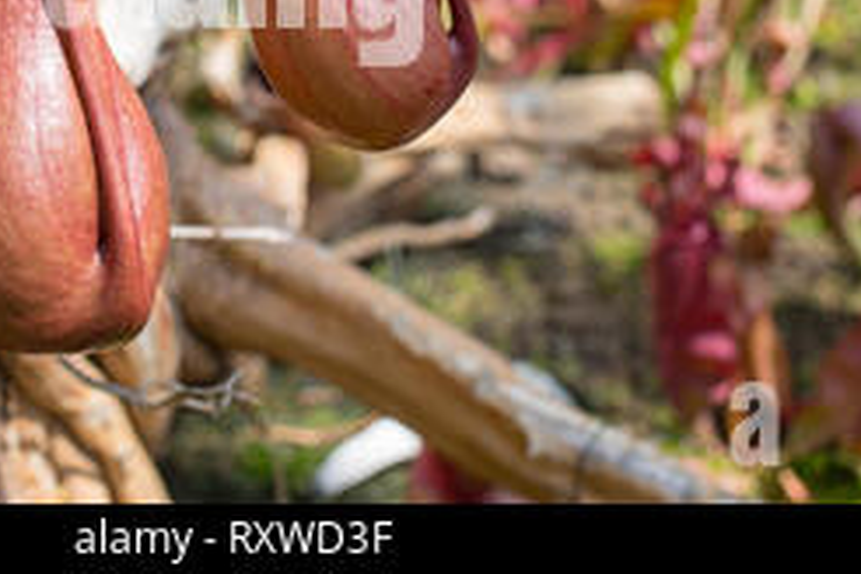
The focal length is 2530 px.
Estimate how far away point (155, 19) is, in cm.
88.1
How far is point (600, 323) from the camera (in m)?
1.161
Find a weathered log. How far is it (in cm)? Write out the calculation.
Location: (390, 348)
Edge pixels: (152, 110), (726, 495)
Size in the image = √((726 − 152)² + (495 − 110)²) = 691 px
Real size ≈ 24.5 cm
Depth = focal length × real size / size in the image = 2530 × 24.5 / 691 = 89.7 cm
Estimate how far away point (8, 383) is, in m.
0.855
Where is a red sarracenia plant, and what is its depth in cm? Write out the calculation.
Location: (705, 264)
Edge pixels: (705, 124), (705, 411)
Size in the image = 411 − 124 = 287 px
Real size ≈ 11.3 cm
Depth = focal length × real size / size in the image = 2530 × 11.3 / 287 = 99.6 cm
